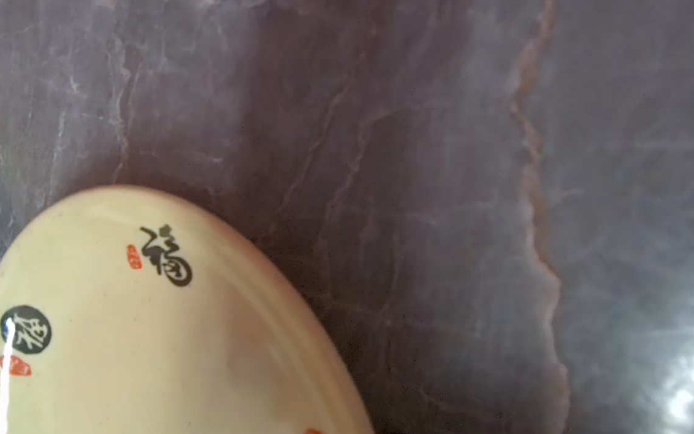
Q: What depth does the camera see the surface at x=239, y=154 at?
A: I'd estimate 11 cm.
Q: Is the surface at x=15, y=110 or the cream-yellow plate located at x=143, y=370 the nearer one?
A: The cream-yellow plate located at x=143, y=370.
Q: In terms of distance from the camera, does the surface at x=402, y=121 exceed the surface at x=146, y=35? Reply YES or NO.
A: NO
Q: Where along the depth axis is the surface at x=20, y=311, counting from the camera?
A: Somewhere near 12 cm.
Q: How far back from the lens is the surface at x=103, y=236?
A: About 10 cm.
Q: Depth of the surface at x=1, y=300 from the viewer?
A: The camera is 12 cm from the surface at x=1, y=300.
